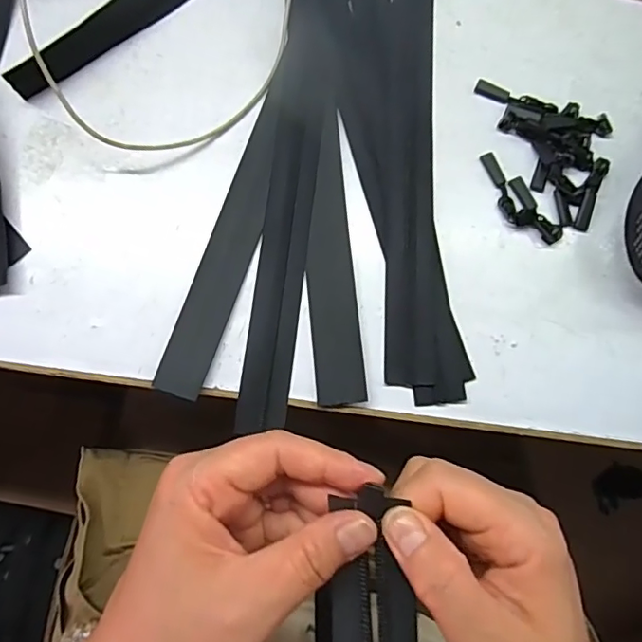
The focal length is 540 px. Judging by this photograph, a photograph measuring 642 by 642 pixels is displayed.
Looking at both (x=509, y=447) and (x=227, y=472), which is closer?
(x=227, y=472)

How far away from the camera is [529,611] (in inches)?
8.49

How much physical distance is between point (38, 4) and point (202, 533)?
395 mm

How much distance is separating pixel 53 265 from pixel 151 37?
0.18m

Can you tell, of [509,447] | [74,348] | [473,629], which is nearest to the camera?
[473,629]

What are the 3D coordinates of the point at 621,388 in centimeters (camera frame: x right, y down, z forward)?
(18.5, 3.9, 35.1)

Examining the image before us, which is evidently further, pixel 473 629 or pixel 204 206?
pixel 204 206

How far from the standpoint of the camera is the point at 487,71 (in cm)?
37.1

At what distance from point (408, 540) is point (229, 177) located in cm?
24.6

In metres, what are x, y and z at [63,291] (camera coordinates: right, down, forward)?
(-0.170, -0.021, 0.345)

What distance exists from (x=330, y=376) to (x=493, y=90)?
230 mm

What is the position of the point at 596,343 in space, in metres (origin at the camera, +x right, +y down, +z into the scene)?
(0.172, 0.012, 0.353)

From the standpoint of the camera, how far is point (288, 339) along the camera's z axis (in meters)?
0.34

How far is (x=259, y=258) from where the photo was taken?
351 millimetres

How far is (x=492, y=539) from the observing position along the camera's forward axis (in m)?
0.22

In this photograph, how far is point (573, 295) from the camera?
35.5cm

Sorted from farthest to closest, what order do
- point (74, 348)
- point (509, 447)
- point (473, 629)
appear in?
point (509, 447) → point (74, 348) → point (473, 629)

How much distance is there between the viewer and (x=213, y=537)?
223 millimetres

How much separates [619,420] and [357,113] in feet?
0.85

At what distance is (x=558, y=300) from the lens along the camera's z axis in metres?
0.35

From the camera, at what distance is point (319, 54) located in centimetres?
36.9

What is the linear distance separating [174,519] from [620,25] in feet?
1.42
